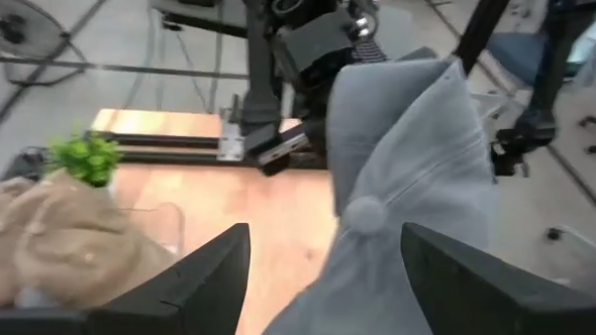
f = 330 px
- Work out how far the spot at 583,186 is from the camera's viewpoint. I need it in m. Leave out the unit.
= 2.13
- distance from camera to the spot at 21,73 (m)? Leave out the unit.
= 2.25
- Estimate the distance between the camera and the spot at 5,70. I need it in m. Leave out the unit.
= 2.25
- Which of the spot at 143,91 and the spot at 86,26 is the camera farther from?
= spot at 86,26
